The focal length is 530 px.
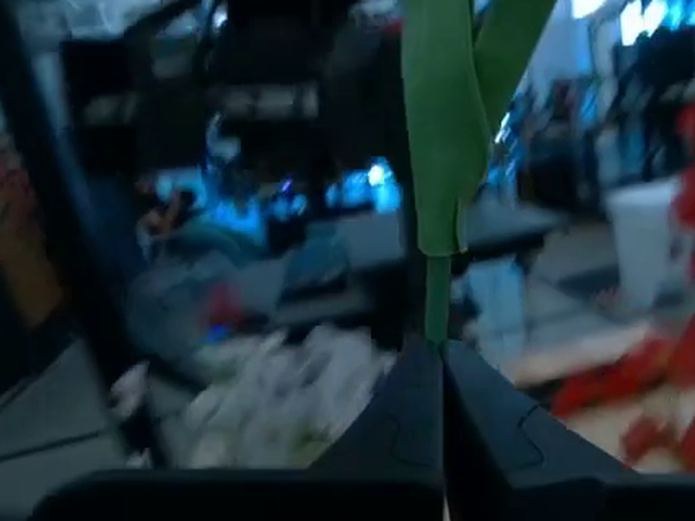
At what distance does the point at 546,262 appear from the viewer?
3724 mm

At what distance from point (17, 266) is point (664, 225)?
389.0cm

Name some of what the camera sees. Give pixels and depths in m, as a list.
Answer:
- leaves [443, 87]: 0.096 m

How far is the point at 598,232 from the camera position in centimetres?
412.2

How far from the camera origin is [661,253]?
262.0 cm

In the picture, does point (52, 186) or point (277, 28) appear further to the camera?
point (52, 186)

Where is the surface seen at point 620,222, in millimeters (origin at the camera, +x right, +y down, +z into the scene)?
(1446, -203, 2683)

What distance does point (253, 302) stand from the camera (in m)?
1.18

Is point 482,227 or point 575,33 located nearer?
point 482,227

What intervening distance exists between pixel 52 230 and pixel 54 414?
3001mm

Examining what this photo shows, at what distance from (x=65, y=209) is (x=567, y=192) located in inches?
188.59

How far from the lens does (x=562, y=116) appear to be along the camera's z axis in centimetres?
463.0

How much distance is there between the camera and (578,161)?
4.59 m

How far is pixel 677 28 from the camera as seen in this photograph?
3.92 meters

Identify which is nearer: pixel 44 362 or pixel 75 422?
pixel 75 422

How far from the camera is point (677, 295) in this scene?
2668 millimetres

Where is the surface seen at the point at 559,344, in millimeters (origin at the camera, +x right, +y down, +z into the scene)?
(1061, 420, 2562)

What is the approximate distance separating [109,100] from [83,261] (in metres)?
0.35
